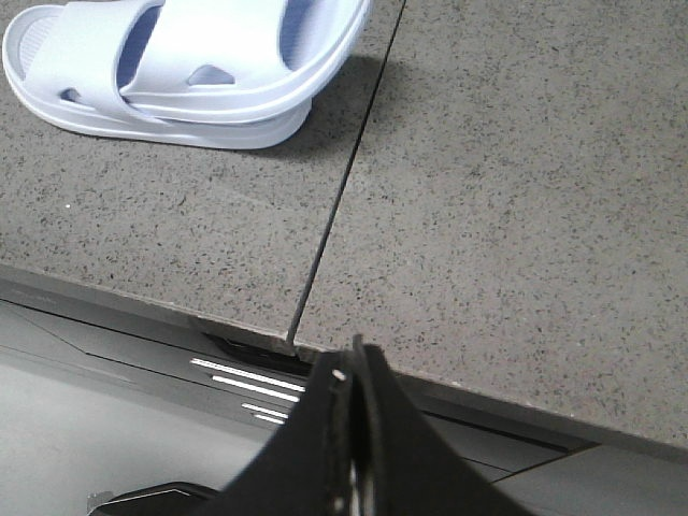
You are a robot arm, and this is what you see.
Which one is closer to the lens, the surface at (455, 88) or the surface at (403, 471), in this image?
the surface at (403, 471)
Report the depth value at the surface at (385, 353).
approximately 303 millimetres
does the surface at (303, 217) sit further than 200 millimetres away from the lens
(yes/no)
yes
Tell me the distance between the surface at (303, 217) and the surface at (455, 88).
approximately 153 millimetres
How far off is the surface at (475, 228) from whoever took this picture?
approximately 338 millimetres
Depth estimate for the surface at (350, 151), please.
approximately 372 millimetres
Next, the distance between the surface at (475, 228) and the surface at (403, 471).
approximately 282 millimetres
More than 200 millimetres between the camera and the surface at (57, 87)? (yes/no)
yes
